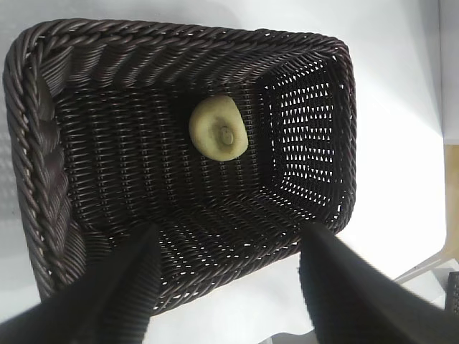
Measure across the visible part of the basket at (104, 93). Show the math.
Real size ≈ 19.2 cm
Edge pixels: (179, 24), (179, 304)
Size in pixels = 304 - 24 = 280 px
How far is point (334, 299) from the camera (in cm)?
8.9
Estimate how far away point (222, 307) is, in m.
0.410
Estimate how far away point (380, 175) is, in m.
0.567
